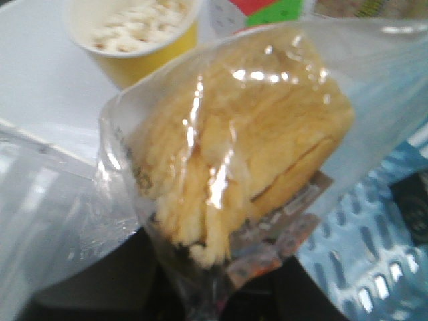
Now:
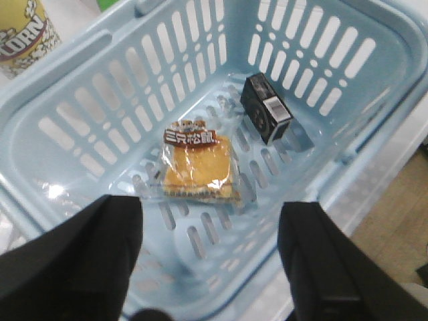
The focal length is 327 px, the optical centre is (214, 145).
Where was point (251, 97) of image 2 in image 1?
[414, 195]
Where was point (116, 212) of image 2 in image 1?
on the gripper
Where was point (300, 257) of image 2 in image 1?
on the gripper
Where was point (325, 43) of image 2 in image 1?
out of view
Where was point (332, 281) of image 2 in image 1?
on the gripper
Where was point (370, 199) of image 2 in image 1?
out of view
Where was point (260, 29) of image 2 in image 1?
out of view
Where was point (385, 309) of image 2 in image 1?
on the gripper
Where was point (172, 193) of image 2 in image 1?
hidden
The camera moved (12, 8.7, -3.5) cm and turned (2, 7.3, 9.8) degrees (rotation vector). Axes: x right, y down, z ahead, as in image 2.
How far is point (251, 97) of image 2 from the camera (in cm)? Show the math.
In image 1: (414, 195)
Lens distortion: small
Corrected for the turn = (414, 195) rotated by (-2, -7.3, -9.8) degrees = (367, 174)
Parallax in x = 367 - 251 = 116 px
Pixels from centre = 367 - 214 = 153 px
Depth = (focal length * move right - pixels from centre * move ahead) / parallax = (327 * 12 - 153 * (-3.5)) / 116 = (3924 - (-535.5)) / 116 = 4459.5 / 116 = 38.4 cm
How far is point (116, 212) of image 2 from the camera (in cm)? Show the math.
In image 1: it moves with the camera, so can't triangulate
Estimated depth ≈ 10.3 cm
